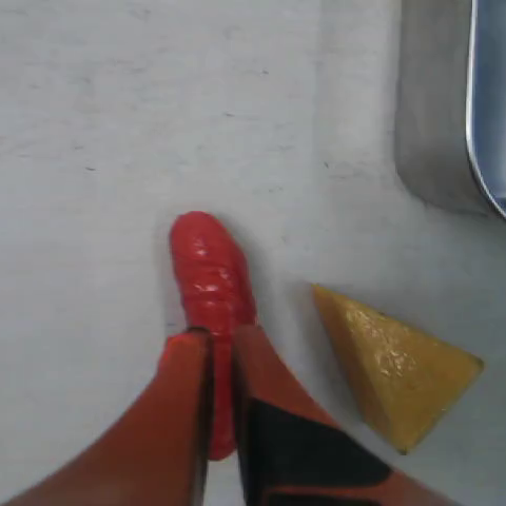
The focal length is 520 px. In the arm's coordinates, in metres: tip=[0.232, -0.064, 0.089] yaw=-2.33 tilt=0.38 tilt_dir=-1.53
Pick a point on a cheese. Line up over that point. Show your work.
Cheese: pixel (406, 374)
Where the gripper would land: (156, 284)
Error right in the image ~ 0.089 m
Error up in the image ~ -0.030 m
Image right, in the arm's axes = (cos(yaw), sin(yaw)) = (cos(-2.33), sin(-2.33)) = (-0.688, -0.725)
Image up, in the arm's axes = (-sin(yaw), cos(yaw)) = (0.725, -0.688)
Move = error right * image right + error up * image up = 0.089 * (-0.688, -0.725) + (-0.030) * (0.725, -0.688) = (-0.083, -0.044) m
Target = tip + move = (0.232, -0.064) + (-0.083, -0.044) = (0.149, -0.108) m
Distance to move = sqrt((-0.083)**2 + (-0.044)**2) = 0.094 m
Lined up before moving (within 0.02 m)? 0.094 >= 0.02, so no
